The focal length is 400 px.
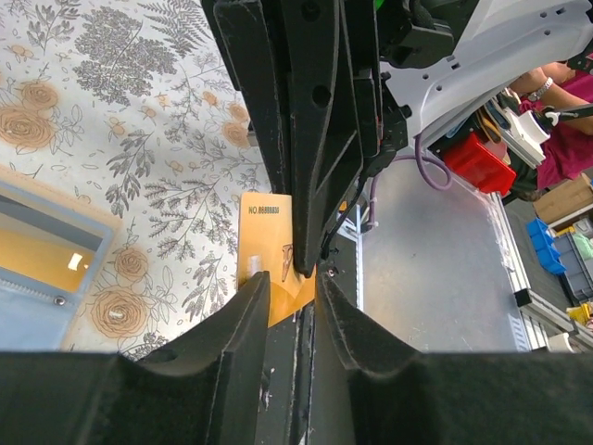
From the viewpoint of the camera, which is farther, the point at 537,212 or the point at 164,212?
the point at 537,212

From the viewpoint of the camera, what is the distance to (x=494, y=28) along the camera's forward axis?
1.236 ft

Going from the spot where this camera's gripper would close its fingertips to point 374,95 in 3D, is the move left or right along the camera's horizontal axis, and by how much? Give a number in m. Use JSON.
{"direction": "right", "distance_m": 0.041}

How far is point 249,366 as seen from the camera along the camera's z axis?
0.343ft

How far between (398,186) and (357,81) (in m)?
0.490

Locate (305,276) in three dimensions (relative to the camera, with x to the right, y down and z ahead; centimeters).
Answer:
(0.4, 2.5, 18.7)

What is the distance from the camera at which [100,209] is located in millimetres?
326

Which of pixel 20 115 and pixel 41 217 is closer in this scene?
pixel 41 217

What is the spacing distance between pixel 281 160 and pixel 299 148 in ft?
0.034

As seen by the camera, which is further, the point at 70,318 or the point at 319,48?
the point at 70,318

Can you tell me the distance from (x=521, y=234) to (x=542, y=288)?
599 millimetres

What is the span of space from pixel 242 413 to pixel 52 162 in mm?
311

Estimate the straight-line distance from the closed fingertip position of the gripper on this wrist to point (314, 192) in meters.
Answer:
0.049

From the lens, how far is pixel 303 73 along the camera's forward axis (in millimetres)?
168

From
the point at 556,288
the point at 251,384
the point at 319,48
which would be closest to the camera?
the point at 251,384

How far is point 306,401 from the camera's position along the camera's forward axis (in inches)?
13.75

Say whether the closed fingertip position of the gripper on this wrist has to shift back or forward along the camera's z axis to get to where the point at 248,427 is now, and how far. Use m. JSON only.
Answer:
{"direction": "back", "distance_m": 0.043}

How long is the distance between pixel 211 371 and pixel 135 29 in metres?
0.510

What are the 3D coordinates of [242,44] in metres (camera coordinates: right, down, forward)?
(-0.023, -0.075, 0.168)

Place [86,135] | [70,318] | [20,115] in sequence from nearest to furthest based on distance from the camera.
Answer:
[70,318] < [20,115] < [86,135]

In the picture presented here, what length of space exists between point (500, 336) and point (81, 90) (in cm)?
65.1

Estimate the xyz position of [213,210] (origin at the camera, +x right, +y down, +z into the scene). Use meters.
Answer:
(-0.083, -0.012, 0.399)

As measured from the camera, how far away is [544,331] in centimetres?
72.7

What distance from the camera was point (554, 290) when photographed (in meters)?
3.418

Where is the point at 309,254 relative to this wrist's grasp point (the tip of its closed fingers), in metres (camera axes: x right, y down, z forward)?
(0.007, -0.006, 0.034)

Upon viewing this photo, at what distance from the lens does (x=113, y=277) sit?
0.305 meters

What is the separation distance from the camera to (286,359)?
36.0 centimetres
